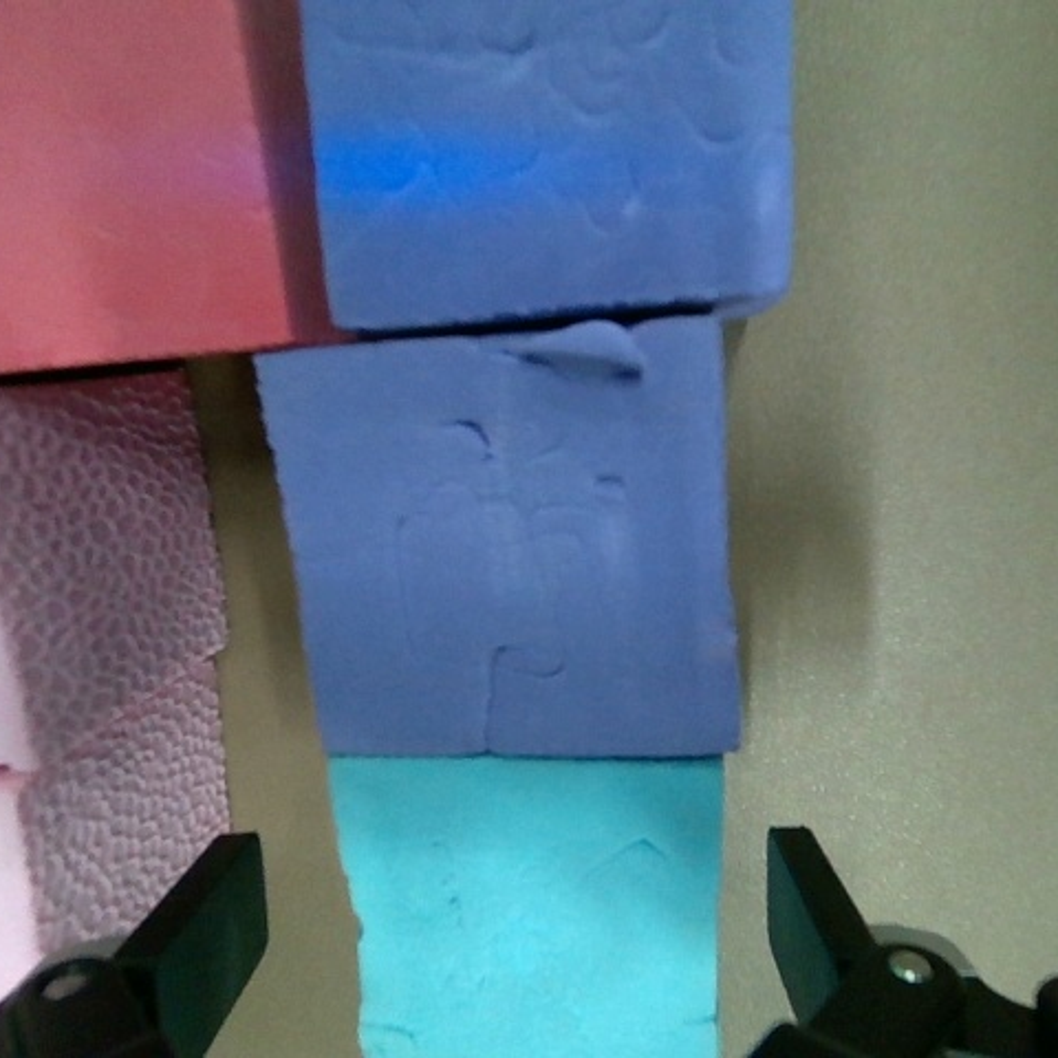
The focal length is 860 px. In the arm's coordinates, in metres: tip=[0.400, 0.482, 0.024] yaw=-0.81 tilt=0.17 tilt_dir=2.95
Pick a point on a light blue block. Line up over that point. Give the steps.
Light blue block: at (536, 907)
Going straight down, the gripper lands at: (517, 843)
Error right in the image ≈ 0.010 m
Error up in the image ≈ 0.012 m (as if seen from straight overhead; perspective puts the point's pixel below the landing spot)
Image right, in the arm's axes = (cos(yaw), sin(yaw)) = (cos(-0.81), sin(-0.81)) = (0.689, -0.724)
Image up, in the arm's axes = (-sin(yaw), cos(yaw)) = (0.724, 0.689)
Move = error right · image right + error up · image up = 0.010 · (0.689, -0.724) + 0.012 · (0.724, 0.689) = (0.016, 0.001) m
Goal = tip + move = (0.400, 0.482) + (0.016, 0.001) = (0.416, 0.483) m
Distance to move = √(0.016² + 0.001²) = 0.016 m
Lined up already (within 0.02 m)? 0.016 < 0.02, so yes
